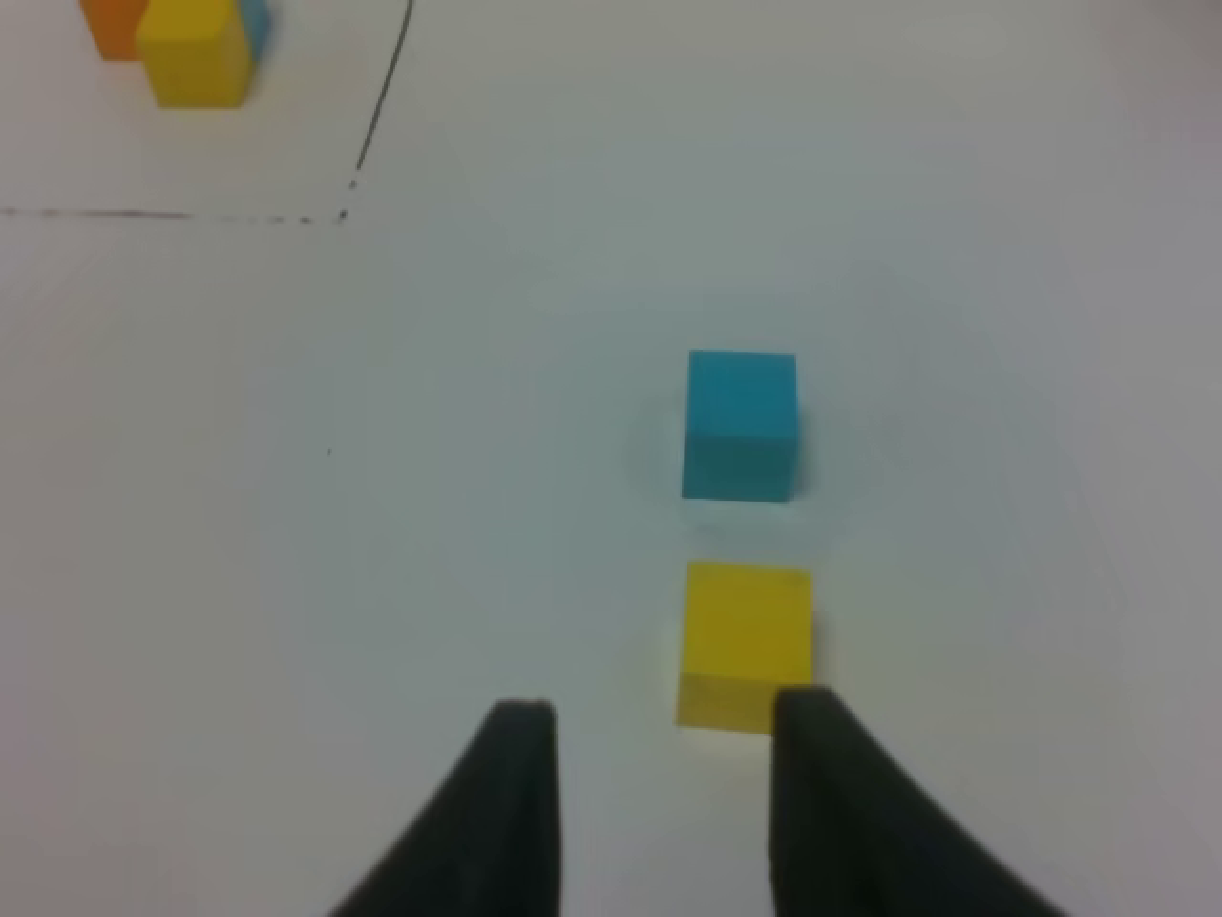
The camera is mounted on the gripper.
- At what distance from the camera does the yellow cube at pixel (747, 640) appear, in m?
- 0.355 m from the camera.
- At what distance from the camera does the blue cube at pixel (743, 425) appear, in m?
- 0.403 m from the camera.
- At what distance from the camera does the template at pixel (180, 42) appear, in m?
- 0.536 m from the camera.
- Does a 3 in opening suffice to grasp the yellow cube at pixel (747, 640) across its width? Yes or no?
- yes
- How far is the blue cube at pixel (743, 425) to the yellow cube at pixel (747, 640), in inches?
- The distance is about 3.3 in.
